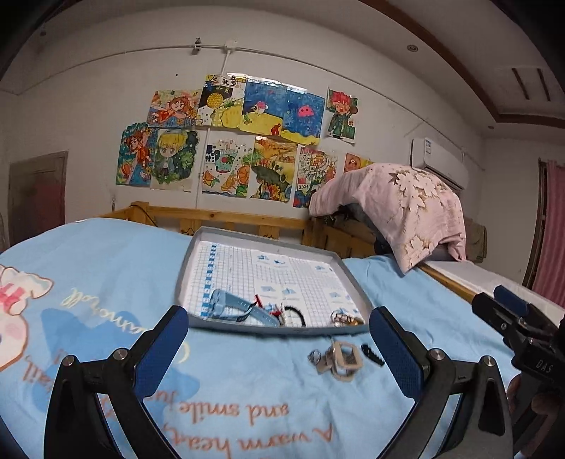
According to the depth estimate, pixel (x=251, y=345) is 282 mm from the camera.
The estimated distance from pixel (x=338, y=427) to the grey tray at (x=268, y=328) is 170 mm.
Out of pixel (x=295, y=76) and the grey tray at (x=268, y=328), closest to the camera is the grey tray at (x=268, y=328).
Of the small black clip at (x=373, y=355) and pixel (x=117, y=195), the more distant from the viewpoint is pixel (x=117, y=195).
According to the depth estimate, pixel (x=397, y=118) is 1294 mm from the camera.
